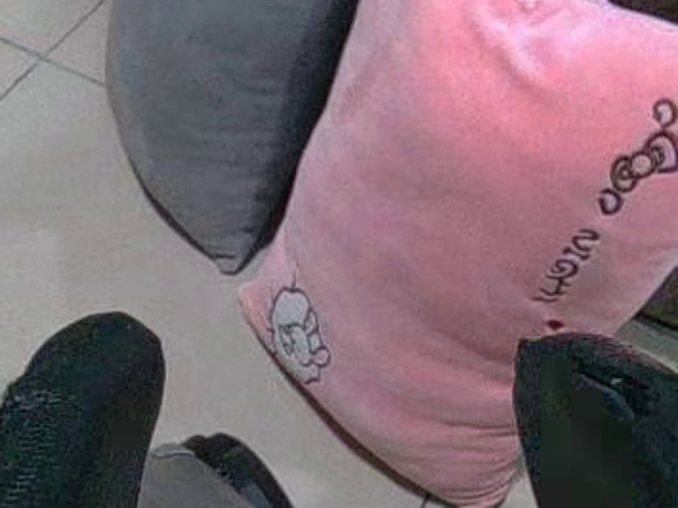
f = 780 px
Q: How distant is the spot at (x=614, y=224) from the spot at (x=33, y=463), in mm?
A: 401 mm
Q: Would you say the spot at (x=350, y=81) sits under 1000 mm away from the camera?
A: Yes
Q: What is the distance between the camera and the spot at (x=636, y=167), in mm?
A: 411 mm
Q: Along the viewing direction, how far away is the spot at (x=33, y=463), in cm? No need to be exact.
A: 6 cm
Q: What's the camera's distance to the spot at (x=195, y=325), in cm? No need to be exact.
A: 69 cm
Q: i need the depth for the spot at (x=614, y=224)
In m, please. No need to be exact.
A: 0.43 m
